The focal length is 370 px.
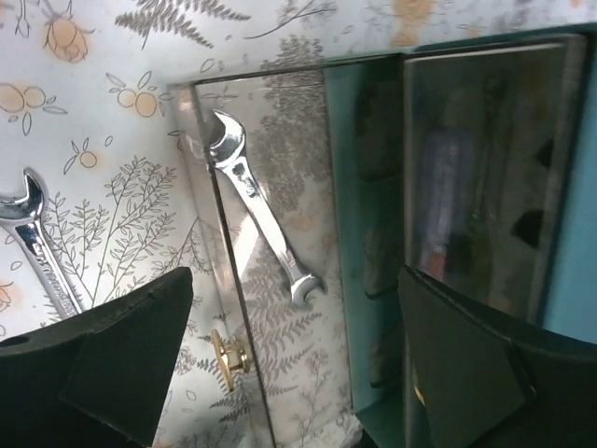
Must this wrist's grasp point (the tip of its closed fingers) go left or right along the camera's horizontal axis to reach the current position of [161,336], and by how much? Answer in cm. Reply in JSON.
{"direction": "left", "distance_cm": 4.2}

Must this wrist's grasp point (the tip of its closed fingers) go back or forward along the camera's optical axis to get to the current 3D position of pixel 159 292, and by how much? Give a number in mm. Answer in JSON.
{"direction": "back", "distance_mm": 36}

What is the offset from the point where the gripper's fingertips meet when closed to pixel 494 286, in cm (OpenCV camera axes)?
(8.8, 0.7, 1.2)

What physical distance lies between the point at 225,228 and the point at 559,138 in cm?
18.7

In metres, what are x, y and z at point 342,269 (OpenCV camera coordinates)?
(0.036, 0.034, 0.300)

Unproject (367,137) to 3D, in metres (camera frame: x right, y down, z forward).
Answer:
(0.050, -0.066, 0.268)

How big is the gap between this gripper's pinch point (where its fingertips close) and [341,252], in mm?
148

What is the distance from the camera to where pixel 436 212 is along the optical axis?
0.183 metres

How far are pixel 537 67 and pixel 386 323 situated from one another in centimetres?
26.9

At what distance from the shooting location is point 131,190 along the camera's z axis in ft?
0.692

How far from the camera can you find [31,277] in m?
0.201

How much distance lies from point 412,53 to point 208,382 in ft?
0.842

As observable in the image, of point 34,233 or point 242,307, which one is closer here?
point 34,233

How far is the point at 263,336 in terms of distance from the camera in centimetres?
28.8

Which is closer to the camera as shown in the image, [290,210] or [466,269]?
[466,269]

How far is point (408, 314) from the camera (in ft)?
0.452

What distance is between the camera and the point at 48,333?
0.081 m

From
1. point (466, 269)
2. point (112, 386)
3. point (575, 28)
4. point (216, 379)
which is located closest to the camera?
point (112, 386)

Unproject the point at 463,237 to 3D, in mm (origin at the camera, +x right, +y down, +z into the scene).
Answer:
(78, 4, 173)

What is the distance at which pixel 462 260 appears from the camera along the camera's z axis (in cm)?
17.7

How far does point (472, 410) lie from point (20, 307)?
0.230 metres

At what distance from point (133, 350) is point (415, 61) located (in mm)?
156

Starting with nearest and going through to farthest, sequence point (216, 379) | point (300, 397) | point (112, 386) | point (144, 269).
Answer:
point (112, 386), point (144, 269), point (216, 379), point (300, 397)

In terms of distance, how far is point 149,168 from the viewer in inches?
8.33

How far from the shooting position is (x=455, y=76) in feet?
0.483

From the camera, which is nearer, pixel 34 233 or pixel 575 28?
pixel 575 28

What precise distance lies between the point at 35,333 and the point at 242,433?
0.275 meters
